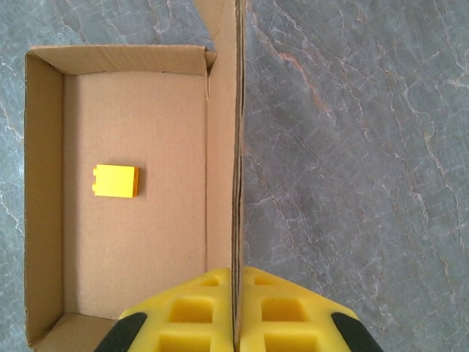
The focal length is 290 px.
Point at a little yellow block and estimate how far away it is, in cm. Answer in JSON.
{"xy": [116, 181], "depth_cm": 29.0}
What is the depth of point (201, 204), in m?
0.303
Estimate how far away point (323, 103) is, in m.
0.320
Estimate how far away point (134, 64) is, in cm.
28.4
